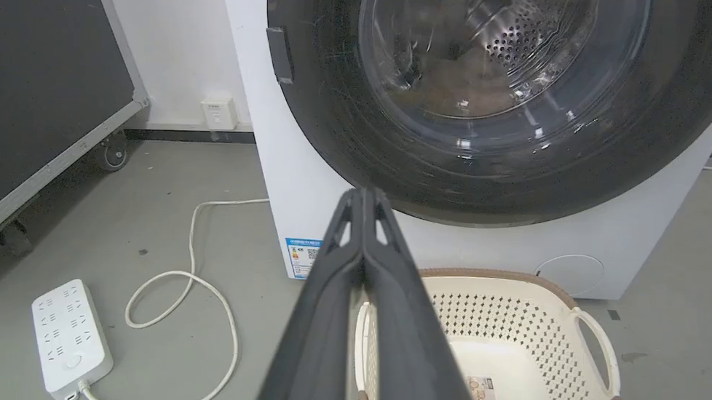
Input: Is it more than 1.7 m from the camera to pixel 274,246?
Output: no
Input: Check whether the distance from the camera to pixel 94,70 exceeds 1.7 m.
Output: no
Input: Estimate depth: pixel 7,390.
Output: Pixel 7,390 lies at roughly 0.610 m from the camera.
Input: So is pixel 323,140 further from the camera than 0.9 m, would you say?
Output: no
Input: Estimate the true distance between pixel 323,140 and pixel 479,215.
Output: The estimated distance from pixel 479,215 to pixel 323,140 is 0.235 m.
